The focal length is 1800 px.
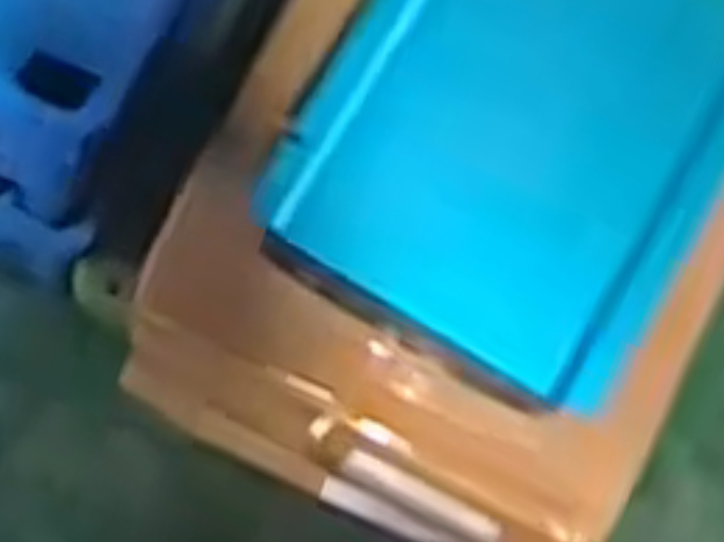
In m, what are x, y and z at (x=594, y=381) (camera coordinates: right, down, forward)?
(0.126, 0.060, 1.034)

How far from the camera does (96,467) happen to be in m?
1.46

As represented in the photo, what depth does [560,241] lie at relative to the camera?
1047mm

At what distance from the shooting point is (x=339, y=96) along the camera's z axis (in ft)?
3.40

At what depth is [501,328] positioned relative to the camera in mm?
1036

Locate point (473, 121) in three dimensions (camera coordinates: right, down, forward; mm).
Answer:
(63, -86, 1056)

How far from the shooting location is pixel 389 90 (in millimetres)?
1048

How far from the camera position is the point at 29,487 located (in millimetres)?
1451

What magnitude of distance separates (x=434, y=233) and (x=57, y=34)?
0.796ft

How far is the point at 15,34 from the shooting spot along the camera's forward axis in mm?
974

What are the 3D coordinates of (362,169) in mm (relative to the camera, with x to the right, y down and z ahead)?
(-1, -58, 1042)

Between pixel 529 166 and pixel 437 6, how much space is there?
0.11 metres

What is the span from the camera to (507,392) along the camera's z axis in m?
1.04

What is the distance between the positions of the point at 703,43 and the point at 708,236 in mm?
110

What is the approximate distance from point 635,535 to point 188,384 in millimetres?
512

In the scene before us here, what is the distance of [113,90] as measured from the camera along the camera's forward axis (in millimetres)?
983
